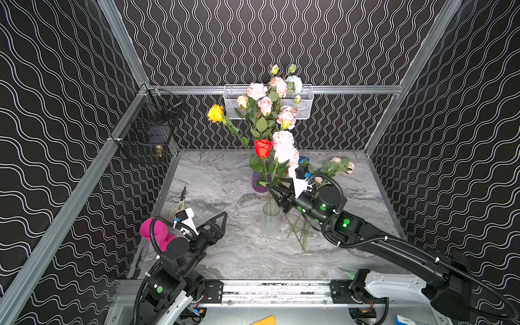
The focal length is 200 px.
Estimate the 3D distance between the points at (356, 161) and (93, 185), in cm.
120.0
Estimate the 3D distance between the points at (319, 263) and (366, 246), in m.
0.39
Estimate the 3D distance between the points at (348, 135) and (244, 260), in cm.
88.7
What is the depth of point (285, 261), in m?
0.83
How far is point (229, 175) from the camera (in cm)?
110.8
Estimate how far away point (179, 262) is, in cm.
51.6
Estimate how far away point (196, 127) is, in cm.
114.2
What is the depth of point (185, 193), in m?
1.03
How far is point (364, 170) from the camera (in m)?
1.14
